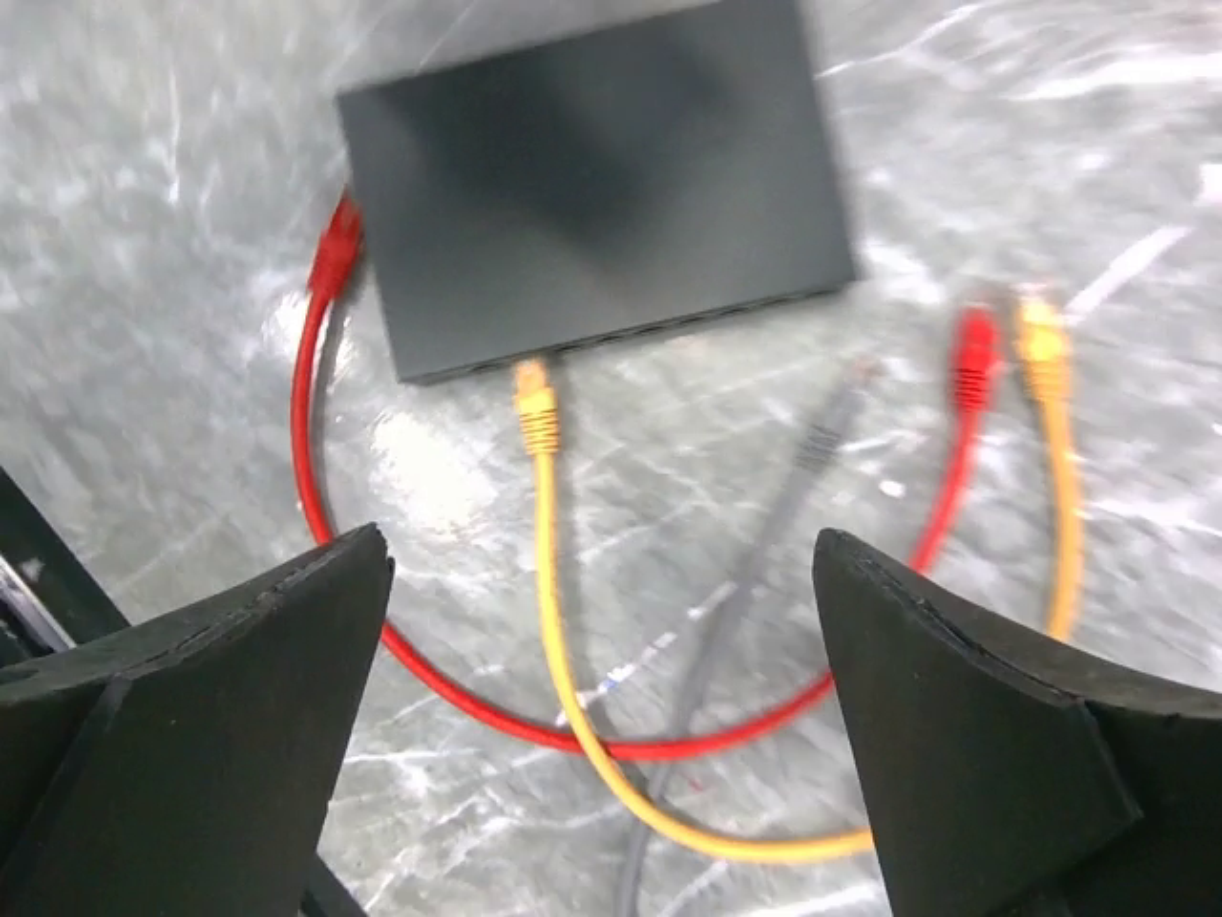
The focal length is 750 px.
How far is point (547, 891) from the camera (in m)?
0.280
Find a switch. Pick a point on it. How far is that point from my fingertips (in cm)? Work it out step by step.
Where the fingertips would meet: at (598, 548), depth ≈ 14.9 cm
Switch: at (592, 172), depth ≈ 24.4 cm
Forward = object depth - fingertip depth = 24.4 - 14.9 = 9.5 cm
Right of the fingertips ≈ -0.5 cm
Down from the fingertips ≈ -11.0 cm
Distance = √(forward² + right² + down²) = √(9.5² + (-0.5)² + (-11.0)²) = 14.5 cm
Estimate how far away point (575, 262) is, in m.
0.247
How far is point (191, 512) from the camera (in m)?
0.281
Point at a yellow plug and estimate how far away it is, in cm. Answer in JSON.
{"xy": [537, 405], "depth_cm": 25.5}
